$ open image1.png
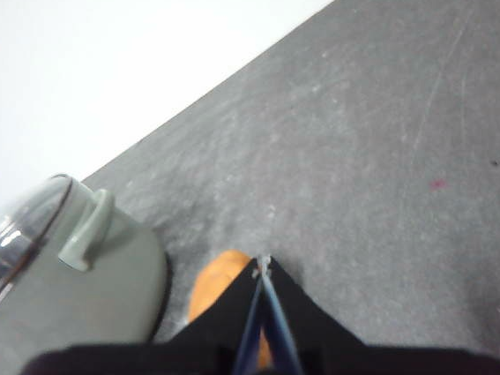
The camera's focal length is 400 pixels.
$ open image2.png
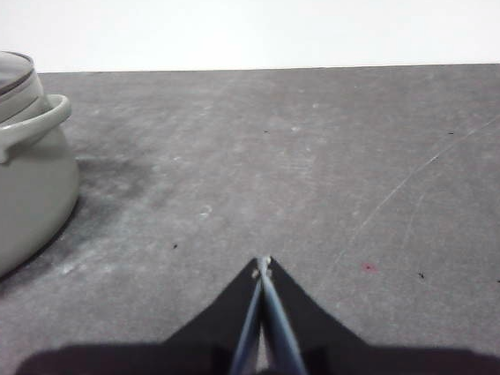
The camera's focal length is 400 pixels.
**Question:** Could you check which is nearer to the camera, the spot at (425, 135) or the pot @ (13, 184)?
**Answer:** The pot @ (13, 184).

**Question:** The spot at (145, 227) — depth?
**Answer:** 0.369 meters.

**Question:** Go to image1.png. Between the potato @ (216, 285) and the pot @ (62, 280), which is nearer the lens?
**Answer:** The potato.

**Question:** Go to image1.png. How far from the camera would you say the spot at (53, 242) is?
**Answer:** 0.315 meters.

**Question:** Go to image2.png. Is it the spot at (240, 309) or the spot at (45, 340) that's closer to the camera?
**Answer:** The spot at (240, 309).

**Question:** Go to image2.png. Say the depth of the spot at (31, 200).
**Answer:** 0.312 meters.

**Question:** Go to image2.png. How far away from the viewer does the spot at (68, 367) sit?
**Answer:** 0.053 meters.

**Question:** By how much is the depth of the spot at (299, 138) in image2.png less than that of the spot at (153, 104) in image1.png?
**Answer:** 0.375 meters.

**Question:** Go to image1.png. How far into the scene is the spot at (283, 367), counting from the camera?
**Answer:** 0.092 meters.

